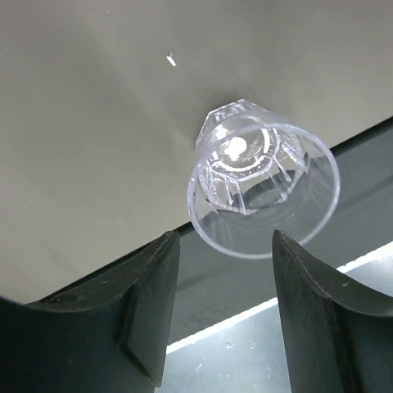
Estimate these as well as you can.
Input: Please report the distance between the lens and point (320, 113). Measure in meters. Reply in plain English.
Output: Maybe 0.239 metres.
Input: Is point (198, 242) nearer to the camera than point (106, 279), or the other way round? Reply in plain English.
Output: Should be point (106, 279).
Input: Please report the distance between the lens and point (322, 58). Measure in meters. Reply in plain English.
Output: Roughly 0.219 metres from the viewpoint.
